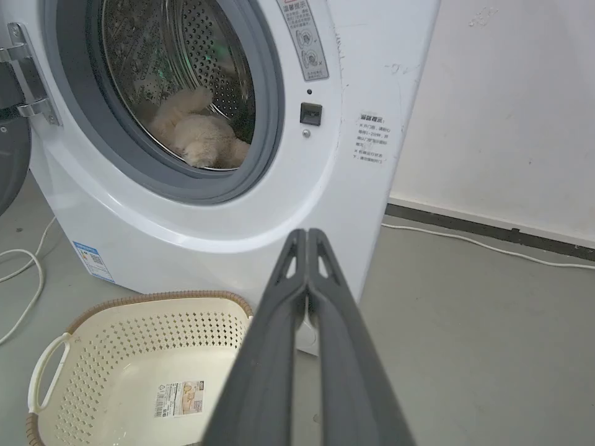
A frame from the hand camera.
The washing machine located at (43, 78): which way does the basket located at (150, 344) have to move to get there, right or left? left
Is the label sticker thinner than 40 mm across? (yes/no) no
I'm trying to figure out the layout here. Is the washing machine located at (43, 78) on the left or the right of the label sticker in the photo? left
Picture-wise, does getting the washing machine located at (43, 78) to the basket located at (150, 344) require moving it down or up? down
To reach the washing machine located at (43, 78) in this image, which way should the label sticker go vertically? up
